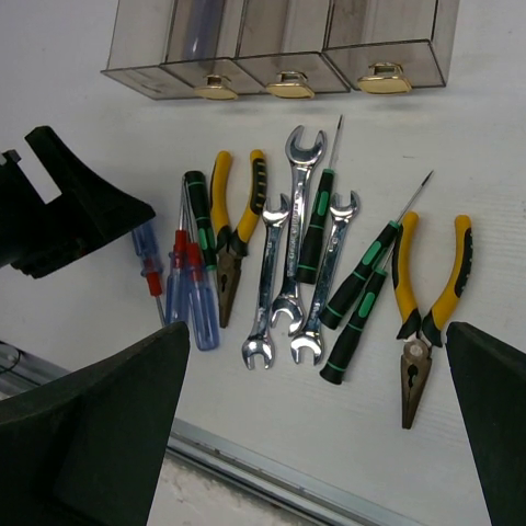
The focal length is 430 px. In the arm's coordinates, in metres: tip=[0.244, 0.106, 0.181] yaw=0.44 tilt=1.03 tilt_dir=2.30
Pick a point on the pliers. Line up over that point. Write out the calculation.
Pliers: pixel (421, 333)
Where the gripper would land: (429, 325)
Offset right in the picture ≈ -0.007 m
Offset up in the picture ≈ -0.006 m
Picture right, in the arm's axes = (cos(yaw), sin(yaw)) = (cos(0.44), sin(0.44)) = (0.905, 0.426)
Picture up, in the arm's axes = (-sin(yaw), cos(yaw)) = (-0.426, 0.905)
Move = offset right × picture right + offset up × picture up = -0.007 × (0.905, 0.426) + (-0.006) × (-0.426, 0.905) = (-0.004, -0.008) m
Target = tip + move = (0.244, 0.106) + (-0.004, -0.008) = (0.240, 0.098) m
Distance to move = √((-0.004)² + (-0.008)²) = 0.009 m
Lined up before moving (within 0.02 m)? 0.009 < 0.02, so yes
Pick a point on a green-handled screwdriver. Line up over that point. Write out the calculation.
Green-handled screwdriver: pixel (345, 295)
Where the gripper would land: (429, 325)
Offset right in the picture ≈ -0.065 m
Offset up in the picture ≈ 0.024 m
Picture right, in the arm's axes = (cos(yaw), sin(yaw)) = (cos(0.44), sin(0.44)) = (0.905, 0.426)
Picture up, in the arm's axes = (-sin(yaw), cos(yaw)) = (-0.426, 0.905)
Move = offset right × picture right + offset up × picture up = -0.065 × (0.905, 0.426) + 0.024 × (-0.426, 0.905) = (-0.069, -0.006) m
Target = tip + move = (0.244, 0.106) + (-0.069, -0.006) = (0.175, 0.100) m
Distance to move = √((-0.069)² + (-0.006)²) = 0.069 m
Lined up before moving (within 0.02 m)? 0.069 ≥ 0.02, so no
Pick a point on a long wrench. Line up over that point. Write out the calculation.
Long wrench: pixel (301, 159)
Where the gripper would land: (429, 325)
Offset right in the picture ≈ -0.105 m
Offset up in the picture ≈ 0.145 m
Picture right, in the arm's axes = (cos(yaw), sin(yaw)) = (cos(0.44), sin(0.44)) = (0.905, 0.426)
Picture up, in the arm's axes = (-sin(yaw), cos(yaw)) = (-0.426, 0.905)
Move = offset right × picture right + offset up × picture up = -0.105 × (0.905, 0.426) + 0.145 × (-0.426, 0.905) = (-0.157, 0.086) m
Target = tip + move = (0.244, 0.106) + (-0.157, 0.086) = (0.087, 0.192) m
Distance to move = √((-0.157)² + 0.086²) = 0.179 m
Lined up before moving (within 0.02 m)? 0.179 ≥ 0.02, so no
